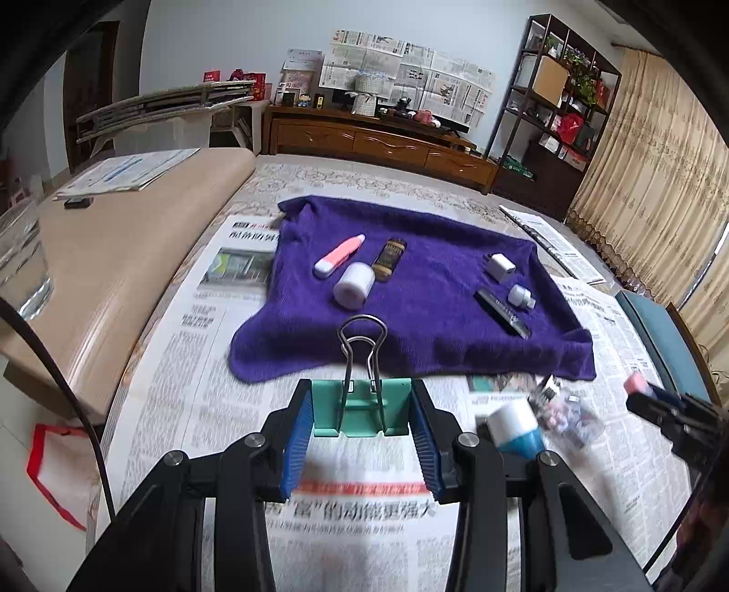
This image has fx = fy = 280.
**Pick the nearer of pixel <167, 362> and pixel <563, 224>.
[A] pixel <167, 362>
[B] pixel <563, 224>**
[A]

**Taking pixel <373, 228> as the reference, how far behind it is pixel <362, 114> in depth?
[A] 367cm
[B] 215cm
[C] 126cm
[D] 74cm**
[C]

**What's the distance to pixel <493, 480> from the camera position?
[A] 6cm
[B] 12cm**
[A]

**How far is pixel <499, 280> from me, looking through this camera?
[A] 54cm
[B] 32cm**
[B]

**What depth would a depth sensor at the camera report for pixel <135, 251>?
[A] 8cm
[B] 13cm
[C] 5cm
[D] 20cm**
[D]

